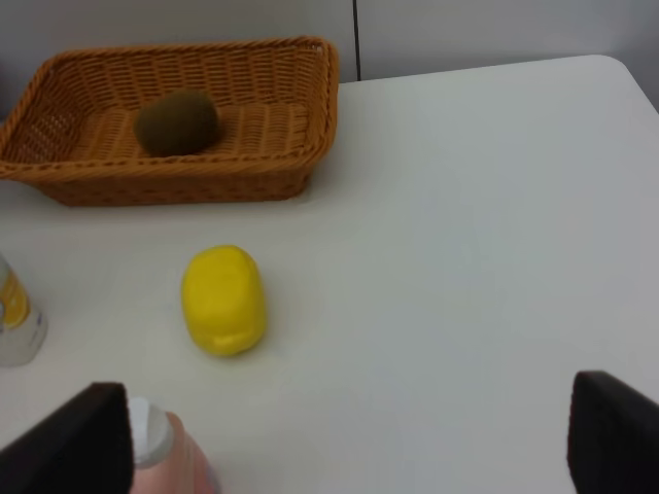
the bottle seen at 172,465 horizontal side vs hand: left
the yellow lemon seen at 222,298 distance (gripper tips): 30.0 cm
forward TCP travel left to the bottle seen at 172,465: 14.4 cm
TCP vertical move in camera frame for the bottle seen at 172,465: down
